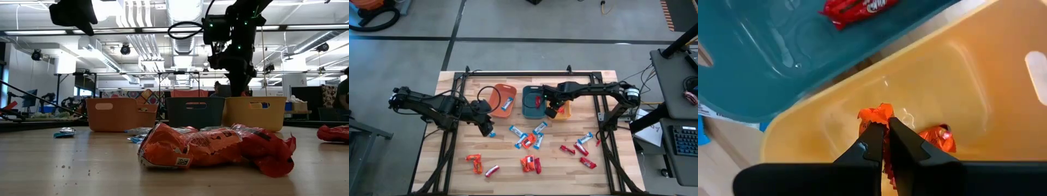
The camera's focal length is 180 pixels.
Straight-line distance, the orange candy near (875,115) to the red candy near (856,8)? 10.3 cm
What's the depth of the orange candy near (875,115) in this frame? 10.0 cm
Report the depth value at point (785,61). 16.9 cm
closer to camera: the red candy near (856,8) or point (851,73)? the red candy near (856,8)
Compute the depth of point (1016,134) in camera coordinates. 16.2 cm
